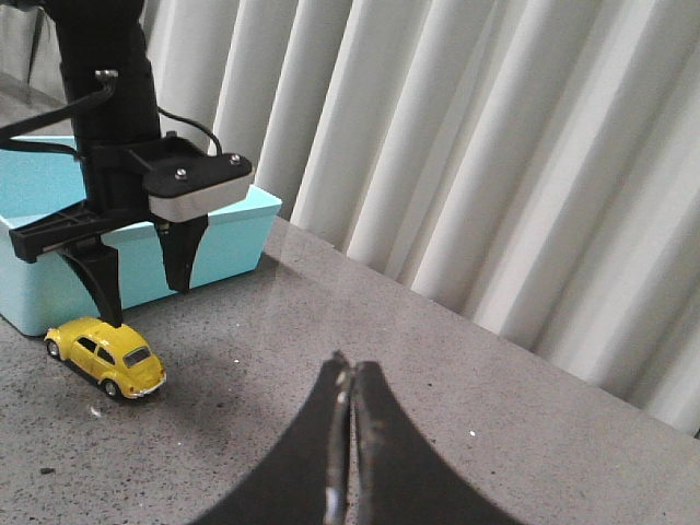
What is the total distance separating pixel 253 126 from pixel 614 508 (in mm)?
753

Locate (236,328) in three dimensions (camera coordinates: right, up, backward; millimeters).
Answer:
(-128, -85, -585)

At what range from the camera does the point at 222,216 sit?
0.596 meters

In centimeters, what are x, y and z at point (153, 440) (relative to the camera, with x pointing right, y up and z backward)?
(-15.5, -14.6, -41.7)

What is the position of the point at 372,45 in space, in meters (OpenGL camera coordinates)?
(0.025, 0.291, -0.760)

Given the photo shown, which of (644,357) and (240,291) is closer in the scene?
(240,291)

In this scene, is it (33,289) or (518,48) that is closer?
(33,289)

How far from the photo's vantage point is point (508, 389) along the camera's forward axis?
636 mm

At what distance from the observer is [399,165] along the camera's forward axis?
777 mm

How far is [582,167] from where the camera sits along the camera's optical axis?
25.87 inches

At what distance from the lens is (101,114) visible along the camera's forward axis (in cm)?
33.3

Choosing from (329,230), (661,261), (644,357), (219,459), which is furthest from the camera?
(329,230)

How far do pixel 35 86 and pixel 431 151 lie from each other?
3.031ft

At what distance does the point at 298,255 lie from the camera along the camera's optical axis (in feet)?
2.632

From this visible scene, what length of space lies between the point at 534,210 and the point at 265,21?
0.521 meters

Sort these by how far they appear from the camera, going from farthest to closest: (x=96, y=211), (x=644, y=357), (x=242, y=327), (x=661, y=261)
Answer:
(x=644, y=357) → (x=661, y=261) → (x=242, y=327) → (x=96, y=211)

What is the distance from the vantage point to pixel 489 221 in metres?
0.749

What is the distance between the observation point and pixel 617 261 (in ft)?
2.261

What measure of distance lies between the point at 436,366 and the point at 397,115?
35.6 centimetres

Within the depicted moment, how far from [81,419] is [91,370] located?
4.6cm

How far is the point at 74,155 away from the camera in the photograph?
0.359 m

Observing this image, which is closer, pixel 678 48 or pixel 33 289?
pixel 33 289

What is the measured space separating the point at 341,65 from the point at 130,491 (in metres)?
0.607
